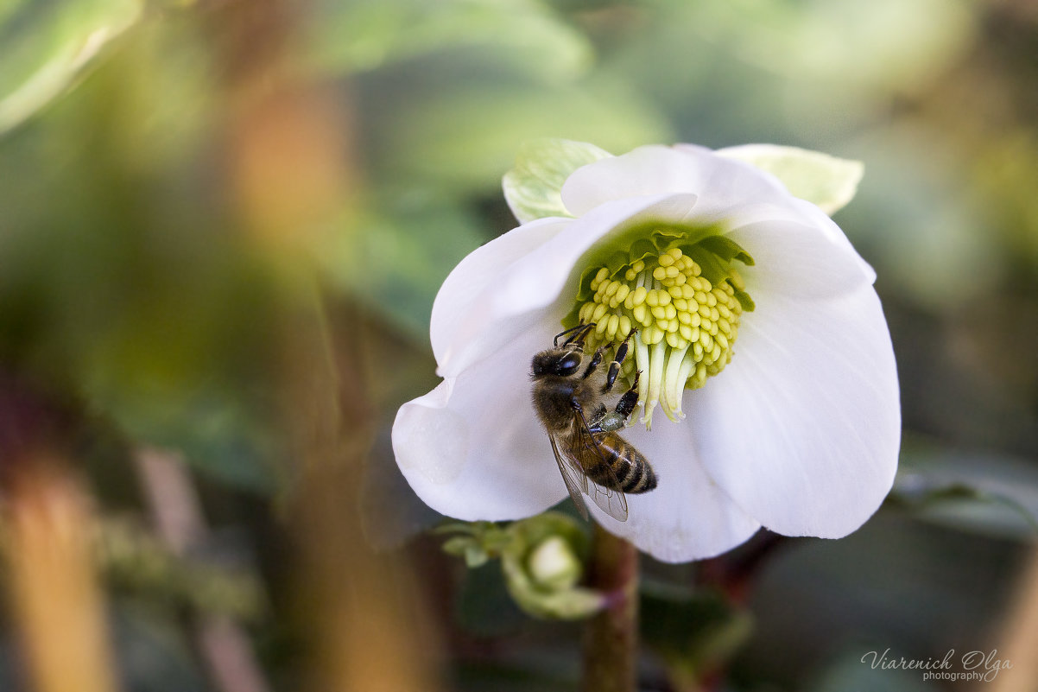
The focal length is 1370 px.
1. Measure the width of the white flower from the image. (Unit: cm) A rough figure will do.
4 cm
